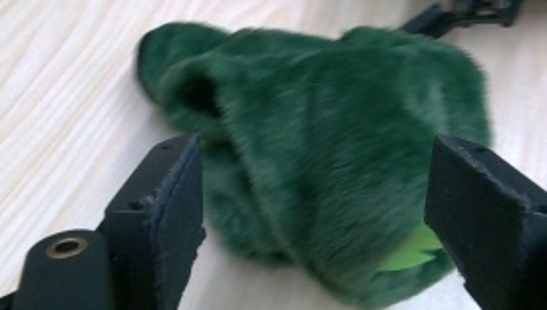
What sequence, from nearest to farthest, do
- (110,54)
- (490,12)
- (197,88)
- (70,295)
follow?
1. (70,295)
2. (197,88)
3. (490,12)
4. (110,54)

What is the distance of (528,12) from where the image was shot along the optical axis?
302 mm

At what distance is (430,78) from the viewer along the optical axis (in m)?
0.167

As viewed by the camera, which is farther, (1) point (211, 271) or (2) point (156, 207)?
(1) point (211, 271)

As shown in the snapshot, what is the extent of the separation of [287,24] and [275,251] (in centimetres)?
15.4

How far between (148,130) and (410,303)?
6.40 inches

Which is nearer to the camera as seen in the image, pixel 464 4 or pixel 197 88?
pixel 197 88

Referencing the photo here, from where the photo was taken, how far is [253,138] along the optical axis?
0.554ft

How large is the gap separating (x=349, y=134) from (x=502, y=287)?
0.091m

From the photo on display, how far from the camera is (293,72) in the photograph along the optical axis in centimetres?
17.0

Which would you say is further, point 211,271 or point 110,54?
point 110,54

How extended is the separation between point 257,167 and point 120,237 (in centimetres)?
9.8

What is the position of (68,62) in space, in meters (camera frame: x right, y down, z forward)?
(-0.124, -0.056, 0.259)

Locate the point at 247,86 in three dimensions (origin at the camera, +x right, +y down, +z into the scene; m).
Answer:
(-0.010, -0.028, 0.172)

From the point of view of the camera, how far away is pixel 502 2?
0.754ft

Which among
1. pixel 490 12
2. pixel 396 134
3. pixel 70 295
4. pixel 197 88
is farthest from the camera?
pixel 490 12

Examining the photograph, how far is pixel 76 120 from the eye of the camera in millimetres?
241

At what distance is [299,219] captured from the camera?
16.7 cm

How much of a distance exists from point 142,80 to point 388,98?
145mm

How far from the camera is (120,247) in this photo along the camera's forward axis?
0.237 ft

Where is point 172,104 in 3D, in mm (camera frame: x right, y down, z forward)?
(-48, -24, 205)

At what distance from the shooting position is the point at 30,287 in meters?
0.061

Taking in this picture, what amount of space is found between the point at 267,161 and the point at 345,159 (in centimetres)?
3.0
